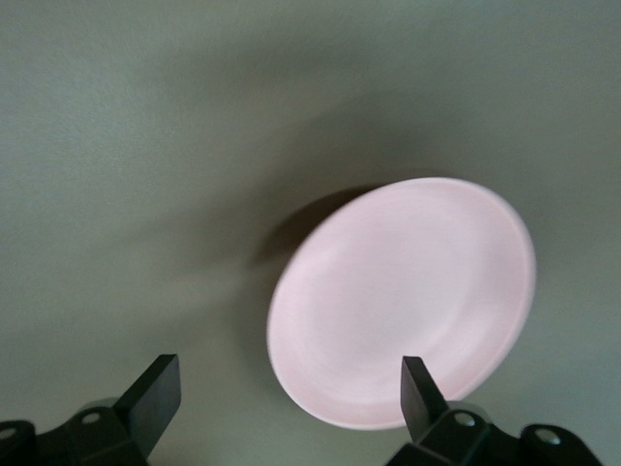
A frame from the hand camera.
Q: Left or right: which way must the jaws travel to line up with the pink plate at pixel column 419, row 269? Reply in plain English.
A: From the hand's current position, the pink plate at pixel column 419, row 269 is to the right.
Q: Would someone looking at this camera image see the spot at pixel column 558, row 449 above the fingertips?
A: No.
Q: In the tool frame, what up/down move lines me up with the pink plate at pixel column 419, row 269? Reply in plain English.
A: The gripper's vertical error to the pink plate at pixel column 419, row 269, expressed in its own frame, is 2.8 centimetres up.
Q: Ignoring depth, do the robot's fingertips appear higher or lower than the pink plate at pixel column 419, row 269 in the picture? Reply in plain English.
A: In the picture, the robot's fingertips appear lower than the pink plate at pixel column 419, row 269.
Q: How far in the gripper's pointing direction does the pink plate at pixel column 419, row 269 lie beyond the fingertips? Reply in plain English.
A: The approach depth from the fingertips to the pink plate at pixel column 419, row 269 is about 11.6 centimetres.
